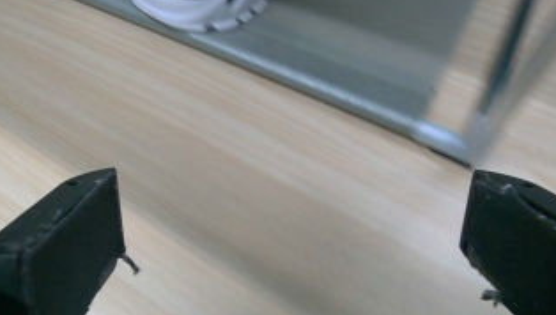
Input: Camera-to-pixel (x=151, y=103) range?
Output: Pixel (x=151, y=103) sits about 224 mm away.
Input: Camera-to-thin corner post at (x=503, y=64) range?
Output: The thin corner post at (x=503, y=64) sits about 237 mm away.
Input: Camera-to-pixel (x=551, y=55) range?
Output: Pixel (x=551, y=55) sits about 140 mm away.
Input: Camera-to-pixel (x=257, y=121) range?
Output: Pixel (x=257, y=121) sits about 218 mm away.
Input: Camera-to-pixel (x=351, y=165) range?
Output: Pixel (x=351, y=165) sits about 204 mm away.
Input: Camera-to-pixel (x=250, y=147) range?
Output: Pixel (x=250, y=147) sits about 209 mm away.
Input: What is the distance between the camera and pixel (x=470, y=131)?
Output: The depth is 196 mm.
